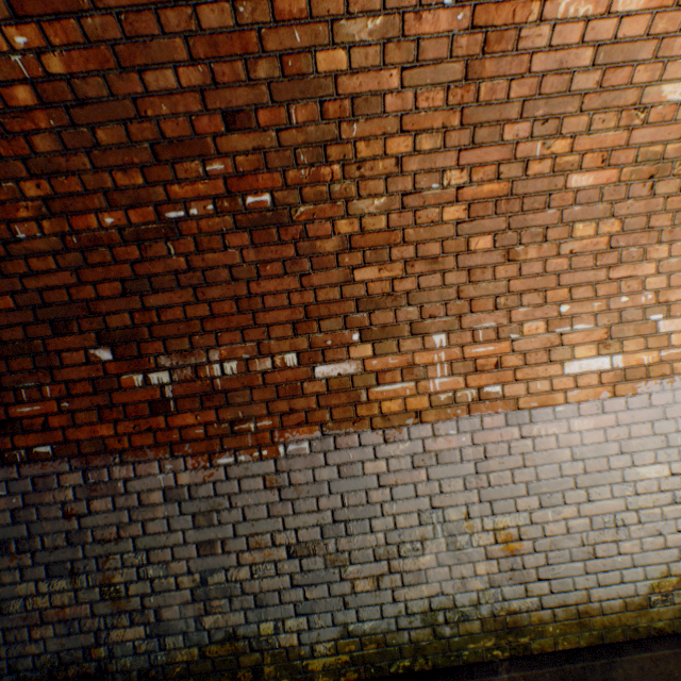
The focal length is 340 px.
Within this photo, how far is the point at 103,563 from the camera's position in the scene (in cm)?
213

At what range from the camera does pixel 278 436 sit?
2129mm

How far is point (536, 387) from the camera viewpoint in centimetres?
215

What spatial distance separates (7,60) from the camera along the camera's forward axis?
1.44 meters

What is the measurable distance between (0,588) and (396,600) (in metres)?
2.47

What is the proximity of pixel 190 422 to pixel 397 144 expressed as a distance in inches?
78.3

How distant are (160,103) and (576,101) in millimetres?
2056

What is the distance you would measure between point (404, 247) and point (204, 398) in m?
1.52

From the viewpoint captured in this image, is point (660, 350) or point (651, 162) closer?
point (651, 162)

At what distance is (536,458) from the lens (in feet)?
7.13

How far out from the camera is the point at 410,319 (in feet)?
6.87

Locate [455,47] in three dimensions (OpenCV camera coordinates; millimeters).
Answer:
(530, -1345, 1562)

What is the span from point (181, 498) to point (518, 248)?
257 cm

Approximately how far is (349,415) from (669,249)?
7.26 ft

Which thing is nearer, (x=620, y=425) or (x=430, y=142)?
(x=430, y=142)

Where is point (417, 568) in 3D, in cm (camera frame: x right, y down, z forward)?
(49, 145, 217)

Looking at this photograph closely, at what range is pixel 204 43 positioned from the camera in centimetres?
147

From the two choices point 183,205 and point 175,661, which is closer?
point 183,205

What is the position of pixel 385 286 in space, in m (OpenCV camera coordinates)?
(0.27, -0.32, 2.05)

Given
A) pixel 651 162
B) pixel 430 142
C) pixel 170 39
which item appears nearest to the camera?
pixel 170 39

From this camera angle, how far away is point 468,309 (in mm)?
2098

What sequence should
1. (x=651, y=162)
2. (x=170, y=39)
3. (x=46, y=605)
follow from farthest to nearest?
1. (x=46, y=605)
2. (x=651, y=162)
3. (x=170, y=39)

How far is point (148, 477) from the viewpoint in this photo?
2119mm
